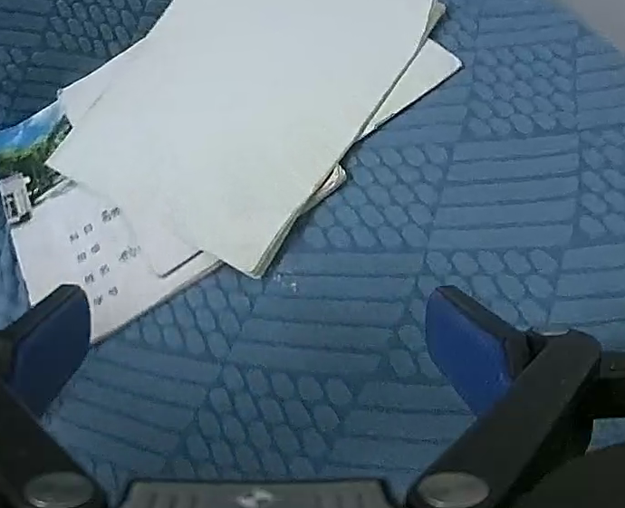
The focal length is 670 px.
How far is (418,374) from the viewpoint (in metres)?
0.270

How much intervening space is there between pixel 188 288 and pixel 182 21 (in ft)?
0.614

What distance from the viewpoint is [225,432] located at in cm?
28.0

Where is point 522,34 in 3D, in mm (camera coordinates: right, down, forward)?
(118, -117, 347)

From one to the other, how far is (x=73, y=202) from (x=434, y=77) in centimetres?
21.5

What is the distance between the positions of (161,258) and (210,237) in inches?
1.11

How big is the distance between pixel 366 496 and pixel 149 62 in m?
0.387

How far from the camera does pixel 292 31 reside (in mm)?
386

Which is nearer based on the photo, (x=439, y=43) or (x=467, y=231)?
(x=467, y=231)

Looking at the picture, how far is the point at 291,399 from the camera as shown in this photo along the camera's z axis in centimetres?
28.0

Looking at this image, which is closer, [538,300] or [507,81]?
[538,300]

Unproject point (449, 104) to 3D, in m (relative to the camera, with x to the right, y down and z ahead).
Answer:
(0.071, -0.075, 0.337)

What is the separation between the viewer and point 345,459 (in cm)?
25.9

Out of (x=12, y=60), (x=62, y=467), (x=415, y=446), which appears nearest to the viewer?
(x=62, y=467)

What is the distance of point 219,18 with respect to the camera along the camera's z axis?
0.402 m

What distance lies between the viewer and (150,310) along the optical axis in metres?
0.323

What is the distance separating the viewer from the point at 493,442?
0.236 feet

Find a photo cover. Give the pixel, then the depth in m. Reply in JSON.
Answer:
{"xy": [40, 166], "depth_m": 0.398}
